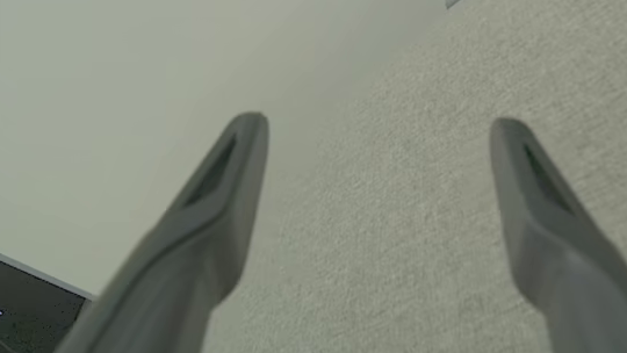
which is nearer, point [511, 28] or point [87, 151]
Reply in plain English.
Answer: Point [511, 28], it seems.
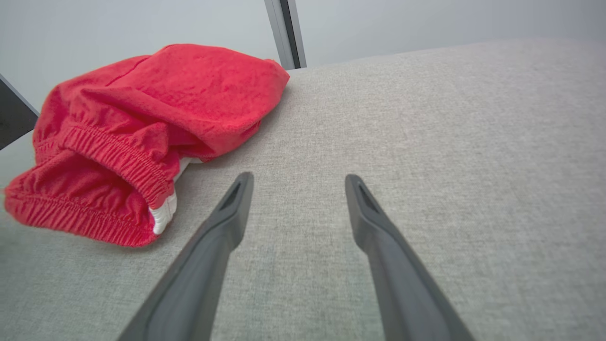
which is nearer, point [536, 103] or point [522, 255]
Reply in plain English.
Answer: Point [522, 255], it seems.
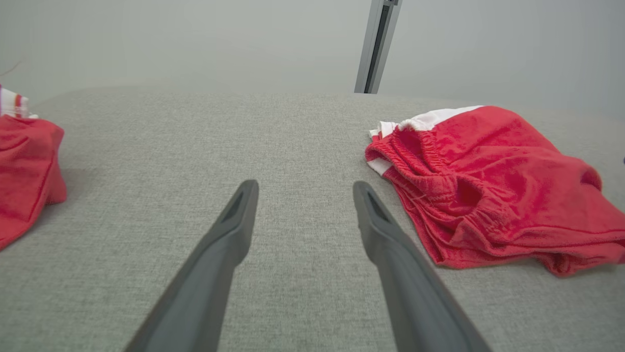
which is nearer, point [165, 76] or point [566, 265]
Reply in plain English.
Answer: Point [566, 265], it seems.
